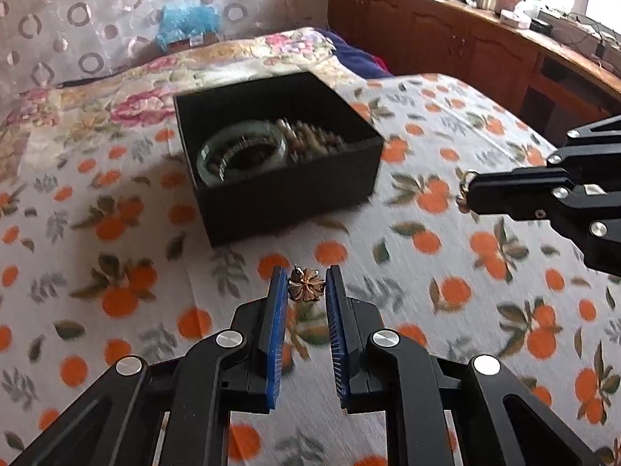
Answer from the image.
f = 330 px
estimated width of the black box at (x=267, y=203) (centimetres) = 14.1
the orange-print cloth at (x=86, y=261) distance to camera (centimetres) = 19.8
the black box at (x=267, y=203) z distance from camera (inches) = 8.1
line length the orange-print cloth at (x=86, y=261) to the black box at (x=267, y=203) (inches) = 5.7
